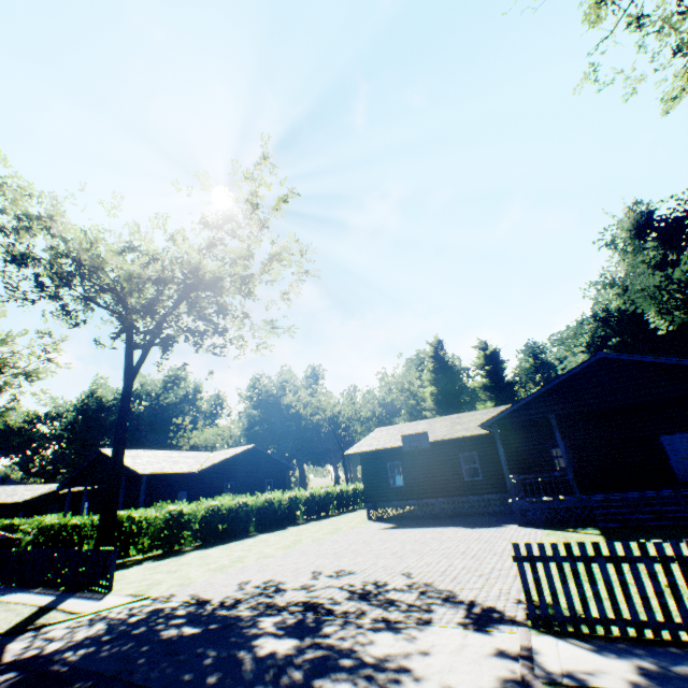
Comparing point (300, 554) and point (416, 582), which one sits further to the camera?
point (300, 554)

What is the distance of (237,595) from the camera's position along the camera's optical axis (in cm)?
934

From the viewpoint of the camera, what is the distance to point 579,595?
5.34m

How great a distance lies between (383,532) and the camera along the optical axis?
57.6 feet

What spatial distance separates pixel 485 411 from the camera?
25.8 m

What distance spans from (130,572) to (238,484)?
1652 cm

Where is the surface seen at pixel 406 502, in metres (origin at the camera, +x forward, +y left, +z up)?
(22.69, -4.15, -10.46)

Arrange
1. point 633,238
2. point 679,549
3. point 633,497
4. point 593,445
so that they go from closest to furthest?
point 679,549 → point 633,497 → point 593,445 → point 633,238

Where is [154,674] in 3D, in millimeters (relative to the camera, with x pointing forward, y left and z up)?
(5367, 2960, -5158)

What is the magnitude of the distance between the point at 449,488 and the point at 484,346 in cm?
4421

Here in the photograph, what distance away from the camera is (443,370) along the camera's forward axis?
5703cm

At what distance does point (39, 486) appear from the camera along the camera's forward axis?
168 ft

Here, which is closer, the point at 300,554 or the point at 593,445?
the point at 300,554

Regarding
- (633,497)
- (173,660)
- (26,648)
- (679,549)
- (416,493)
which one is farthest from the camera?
(416,493)

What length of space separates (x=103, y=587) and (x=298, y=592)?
6933 mm

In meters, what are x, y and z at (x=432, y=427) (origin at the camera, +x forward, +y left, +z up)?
(25.17, -6.49, -6.10)

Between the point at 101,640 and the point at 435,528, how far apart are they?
14292 mm

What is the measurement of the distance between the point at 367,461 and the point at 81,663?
1997 cm

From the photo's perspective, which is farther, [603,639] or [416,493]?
[416,493]

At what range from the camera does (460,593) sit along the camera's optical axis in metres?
7.66

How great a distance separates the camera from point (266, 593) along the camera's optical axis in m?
9.17

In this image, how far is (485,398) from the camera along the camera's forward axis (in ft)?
196

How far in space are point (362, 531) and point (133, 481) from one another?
23.0 m
